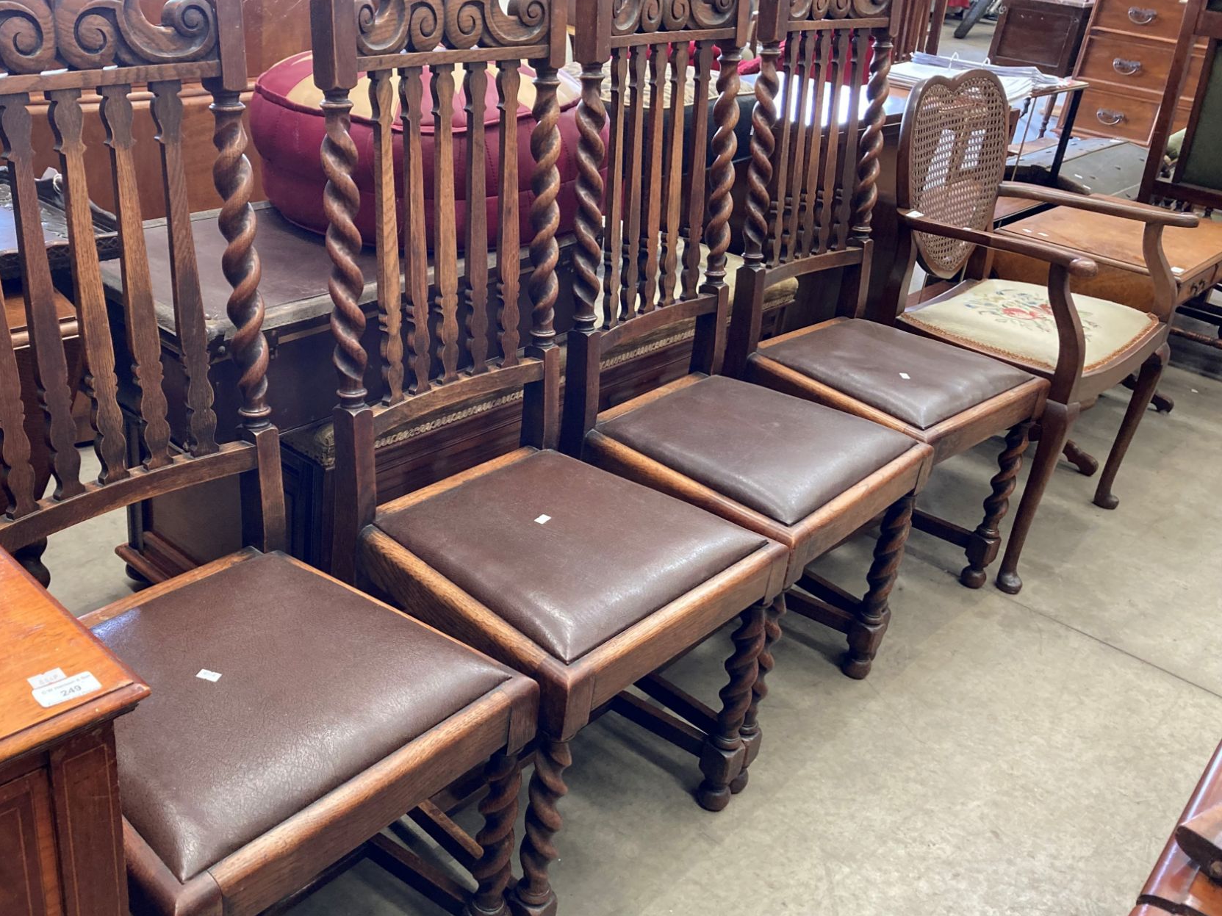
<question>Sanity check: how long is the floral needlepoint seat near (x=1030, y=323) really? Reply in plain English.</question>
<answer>The true length of the floral needlepoint seat near (x=1030, y=323), not its pixel size, is 45 cm.</answer>
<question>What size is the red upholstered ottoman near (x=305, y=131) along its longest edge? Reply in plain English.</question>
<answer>The estimate for the length of the red upholstered ottoman near (x=305, y=131) is 46 cm.</answer>
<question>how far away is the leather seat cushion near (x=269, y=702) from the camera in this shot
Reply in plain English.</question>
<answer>The leather seat cushion near (x=269, y=702) lies at roughly 182 cm from the camera.</answer>
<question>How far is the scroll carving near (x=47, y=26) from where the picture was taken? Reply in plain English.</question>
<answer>The range from the camera to the scroll carving near (x=47, y=26) is 178 cm.</answer>
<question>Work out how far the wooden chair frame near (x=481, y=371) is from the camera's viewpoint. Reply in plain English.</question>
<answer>The z-distance from the camera to the wooden chair frame near (x=481, y=371) is 232 cm.</answer>
